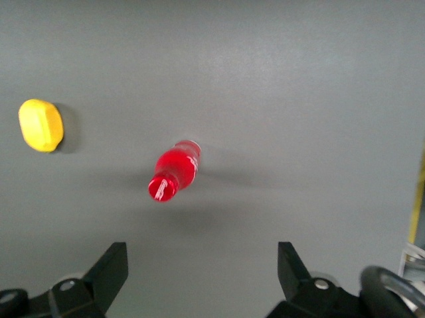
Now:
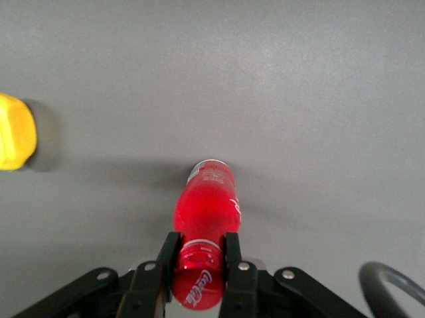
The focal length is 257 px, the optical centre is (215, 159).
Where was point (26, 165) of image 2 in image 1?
[57, 149]
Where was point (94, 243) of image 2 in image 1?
[107, 203]
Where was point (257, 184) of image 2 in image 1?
[220, 154]
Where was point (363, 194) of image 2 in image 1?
[298, 157]
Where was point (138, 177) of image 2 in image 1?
[135, 153]
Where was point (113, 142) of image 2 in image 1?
[116, 129]
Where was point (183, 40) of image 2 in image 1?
[159, 55]
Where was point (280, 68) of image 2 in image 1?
[229, 70]
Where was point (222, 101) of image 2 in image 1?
[190, 96]
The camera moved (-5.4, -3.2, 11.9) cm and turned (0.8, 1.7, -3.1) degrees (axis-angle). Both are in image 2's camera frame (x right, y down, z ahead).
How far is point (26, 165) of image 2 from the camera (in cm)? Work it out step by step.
In image 1: (57, 149)
Lens distortion: small
Corrected for the turn = (57, 149) rotated by (-0.8, -1.7, 3.1) degrees = (47, 144)
Shift in x = 47 - 26 = 21 px
Pixels from centre = 47 - 215 = -168 px
Depth = (focal length * move right - pixels from centre * move ahead) / shift = (257 * (-5.4) - (-168) * 11.9) / 21 = (-1387.8 - (-1999.2)) / 21 = 611.4 / 21 = 29.1 cm
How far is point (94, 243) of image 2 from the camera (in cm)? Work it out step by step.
In image 1: (107, 203)
Lens distortion: small
Corrected for the turn = (107, 203) rotated by (-0.8, -1.7, 3.1) degrees = (95, 201)
Shift in y = 201 - 243 = -42 px
Pixels from centre = 201 - 159 = 42 px
Depth = (focal length * move down - pixels from centre * move ahead) / shift = (257 * (-3.2) - 42 * 11.9) / (-42) = (-822.4 - 499.8) / (-42) = -1322.2 / (-42) = 31.5 cm
